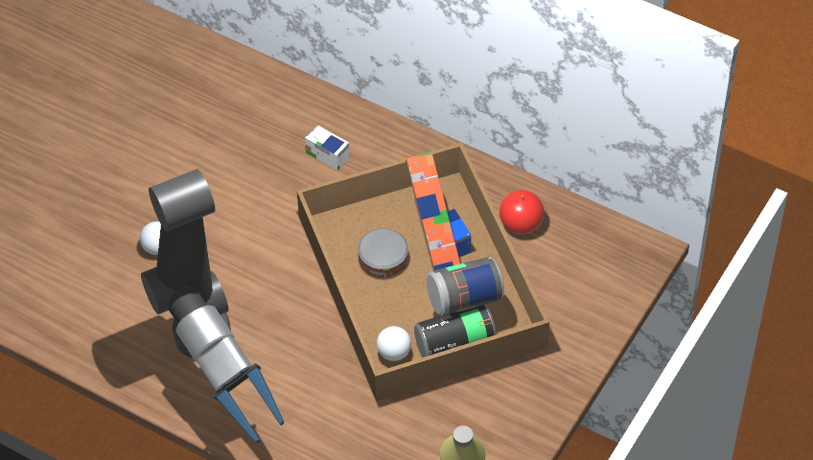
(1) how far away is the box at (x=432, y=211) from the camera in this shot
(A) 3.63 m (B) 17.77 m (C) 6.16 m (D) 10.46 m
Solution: (A) 3.63 m
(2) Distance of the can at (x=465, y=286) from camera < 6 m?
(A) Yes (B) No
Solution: (A) Yes
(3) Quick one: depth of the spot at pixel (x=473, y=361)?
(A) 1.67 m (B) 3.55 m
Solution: (B) 3.55 m
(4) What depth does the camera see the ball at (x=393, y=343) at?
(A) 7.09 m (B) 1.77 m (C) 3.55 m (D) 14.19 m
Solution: (C) 3.55 m
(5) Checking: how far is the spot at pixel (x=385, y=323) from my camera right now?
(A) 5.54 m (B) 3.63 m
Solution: (B) 3.63 m
